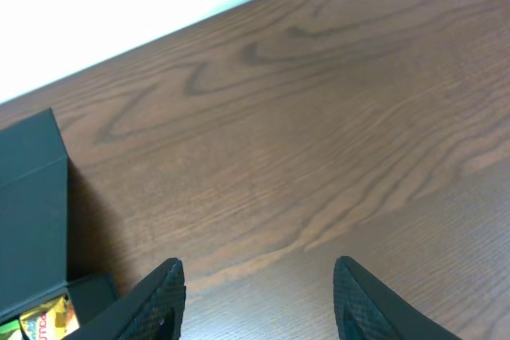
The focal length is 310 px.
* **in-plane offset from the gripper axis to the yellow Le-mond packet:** Left: 24.1 cm; down: 22.9 cm
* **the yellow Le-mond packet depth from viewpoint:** 34.6 cm
